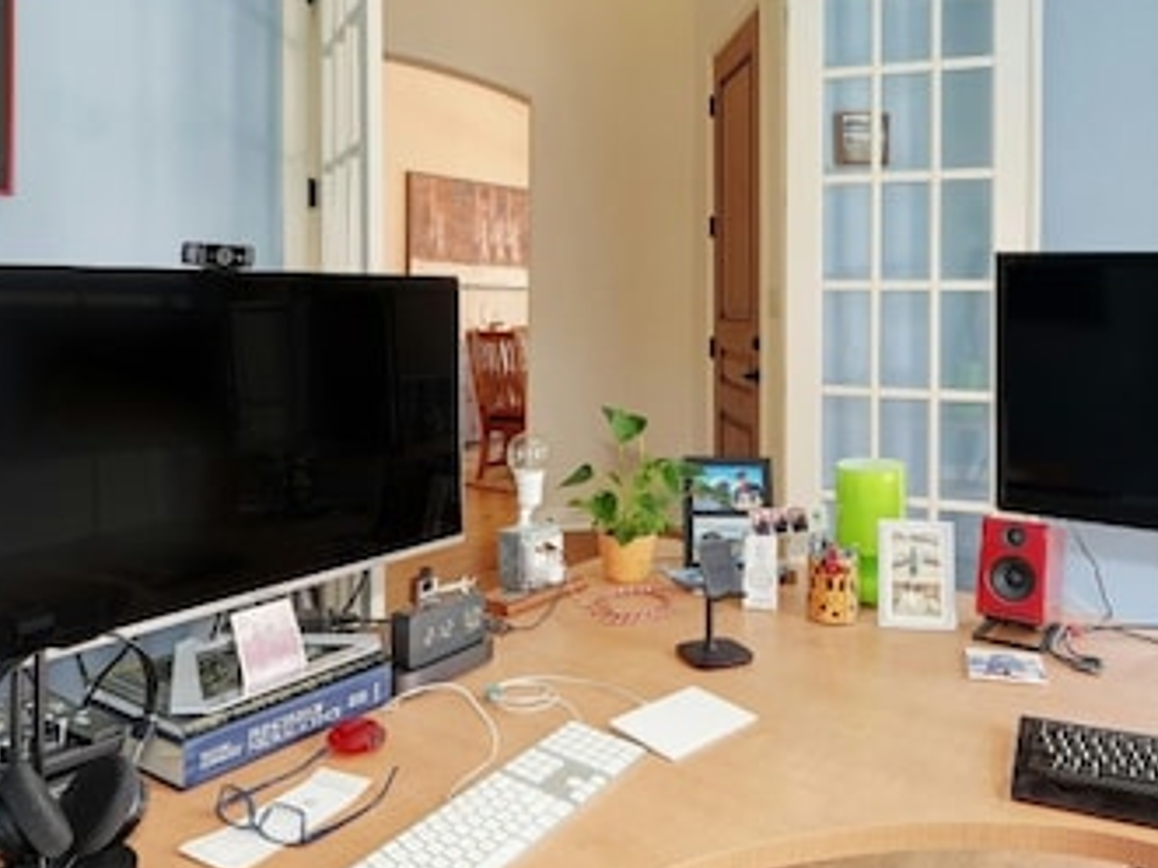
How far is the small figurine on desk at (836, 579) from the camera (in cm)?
151.5
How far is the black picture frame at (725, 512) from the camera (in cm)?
171.1
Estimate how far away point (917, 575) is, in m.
1.50
